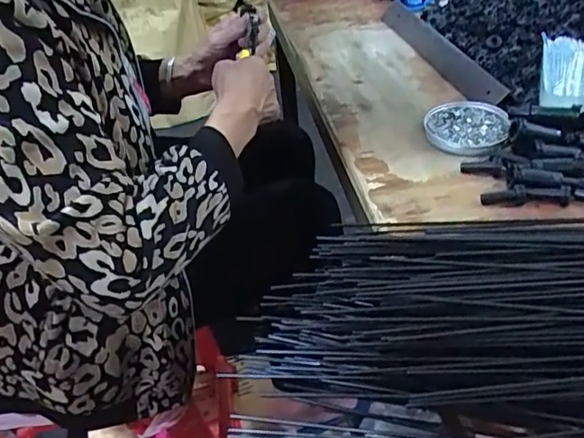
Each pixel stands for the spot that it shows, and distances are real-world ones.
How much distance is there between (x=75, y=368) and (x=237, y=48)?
436mm

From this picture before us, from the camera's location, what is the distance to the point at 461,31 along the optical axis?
74.0 cm

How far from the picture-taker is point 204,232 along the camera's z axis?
528 millimetres

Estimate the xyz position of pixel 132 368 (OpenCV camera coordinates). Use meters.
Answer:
(-0.194, 0.181, 0.665)

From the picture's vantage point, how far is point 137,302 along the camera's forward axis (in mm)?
483

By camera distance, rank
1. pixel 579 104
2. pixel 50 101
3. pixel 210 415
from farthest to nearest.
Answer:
pixel 210 415
pixel 579 104
pixel 50 101

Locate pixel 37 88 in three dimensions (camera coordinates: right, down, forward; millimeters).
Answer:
(-196, -100, 423)

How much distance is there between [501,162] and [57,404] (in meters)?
0.553

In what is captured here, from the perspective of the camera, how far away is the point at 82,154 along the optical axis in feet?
1.478

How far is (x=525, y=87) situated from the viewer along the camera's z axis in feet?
2.024

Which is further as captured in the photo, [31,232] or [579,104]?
[579,104]

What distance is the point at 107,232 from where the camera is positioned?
1.486 feet

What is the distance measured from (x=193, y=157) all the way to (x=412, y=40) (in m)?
0.395

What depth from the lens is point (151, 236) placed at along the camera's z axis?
0.472m

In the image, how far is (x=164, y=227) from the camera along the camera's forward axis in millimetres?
481

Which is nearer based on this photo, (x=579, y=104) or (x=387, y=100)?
(x=579, y=104)

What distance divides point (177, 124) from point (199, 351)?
52.1 centimetres

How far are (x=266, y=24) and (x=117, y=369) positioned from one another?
18.20 inches

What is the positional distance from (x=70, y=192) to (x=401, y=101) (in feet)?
1.290

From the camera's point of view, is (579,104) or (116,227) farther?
(579,104)

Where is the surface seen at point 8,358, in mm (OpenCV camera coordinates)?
(-304, 149, 588)

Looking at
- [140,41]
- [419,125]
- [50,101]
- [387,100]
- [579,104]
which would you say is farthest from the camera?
[140,41]

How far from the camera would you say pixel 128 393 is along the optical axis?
675mm
